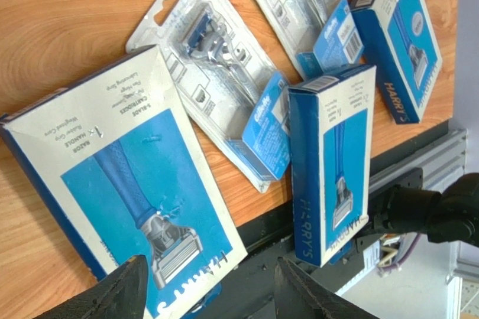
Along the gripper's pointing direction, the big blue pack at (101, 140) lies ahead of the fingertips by 11.2 centimetres.
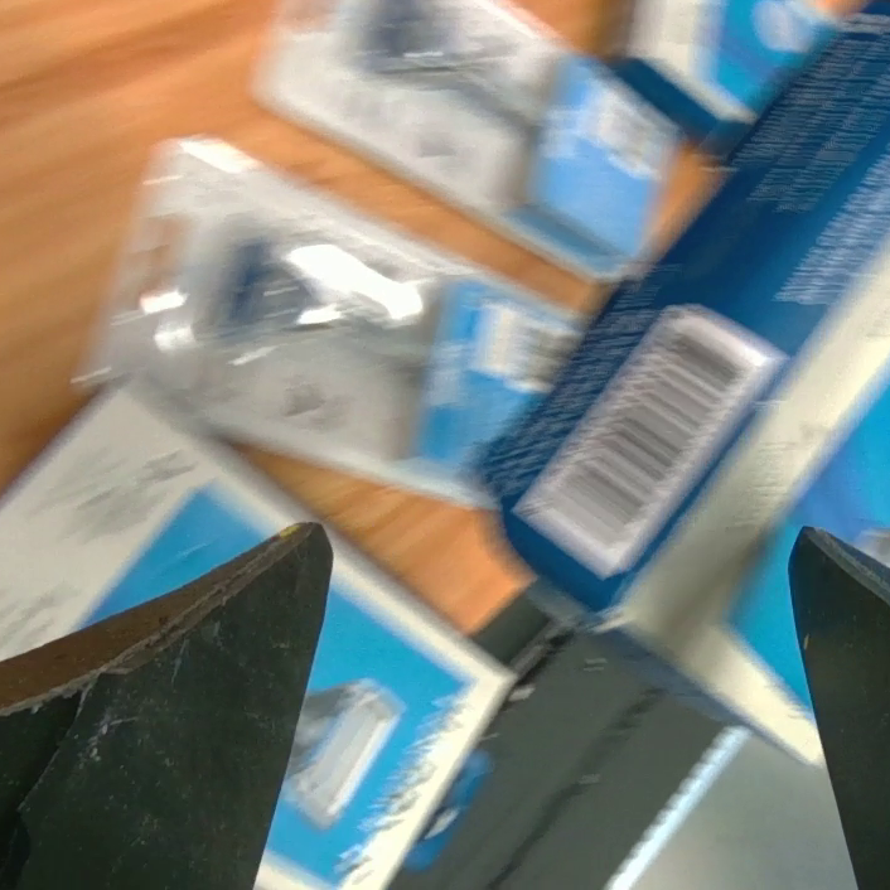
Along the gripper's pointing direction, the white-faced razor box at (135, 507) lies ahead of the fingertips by 6.8 centimetres.
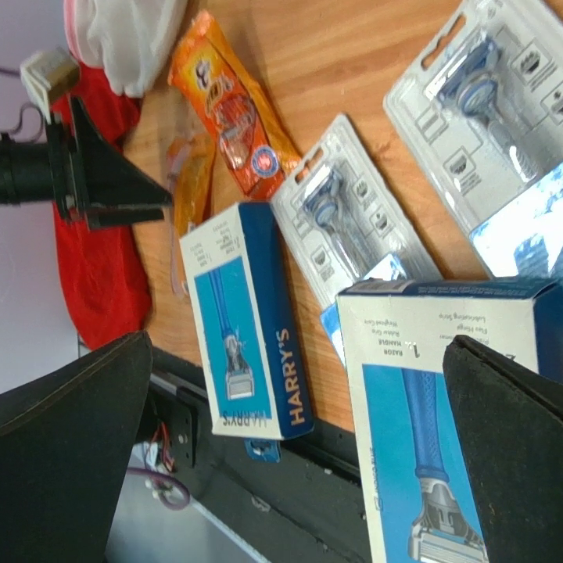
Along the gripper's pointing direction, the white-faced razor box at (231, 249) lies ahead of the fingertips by 20.4 centimetres.
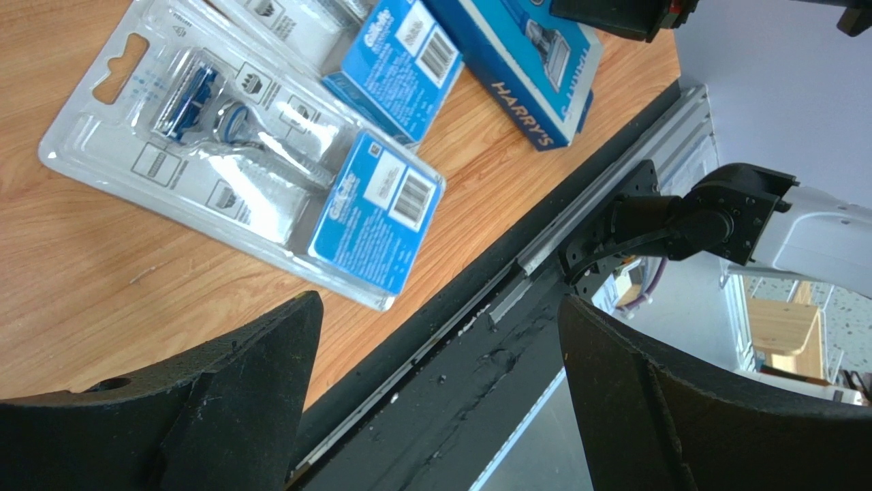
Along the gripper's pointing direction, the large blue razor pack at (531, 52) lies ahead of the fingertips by 24.6 centimetres.
